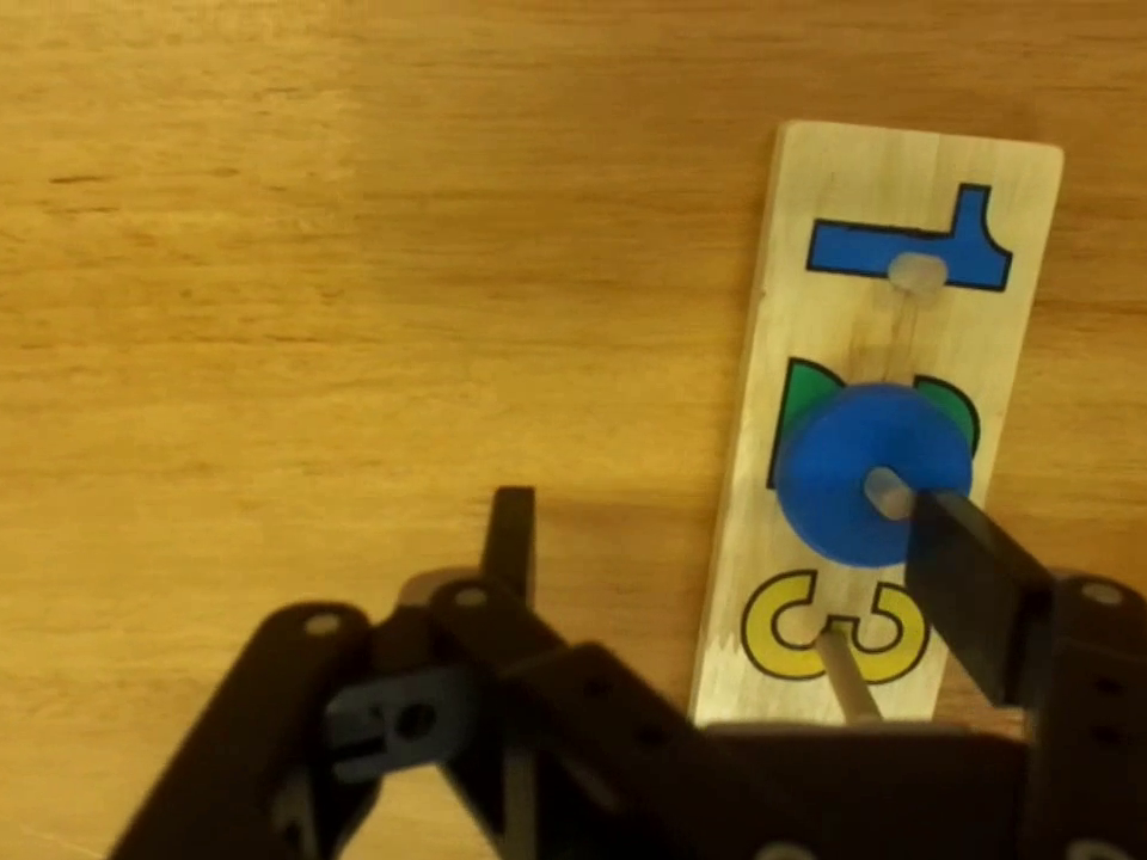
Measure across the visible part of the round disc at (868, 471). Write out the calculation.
True size ≈ 3.8 cm
Edge pixels: (803, 540), (932, 404)
Apparent size = √((932 − 803)² + (540 − 404)²) = 187 px
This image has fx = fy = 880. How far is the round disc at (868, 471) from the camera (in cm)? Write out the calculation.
Depth = focal length × true size / apparent size = 880 × 3.8 / 187 = 17.9 cm
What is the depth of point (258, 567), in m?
0.208
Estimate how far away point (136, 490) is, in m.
0.204
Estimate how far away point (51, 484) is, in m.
0.204
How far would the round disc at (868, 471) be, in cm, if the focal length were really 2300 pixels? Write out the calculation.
Depth = focal length × true size / apparent size = 2300 × 3.8 / 187 = 46.7 cm
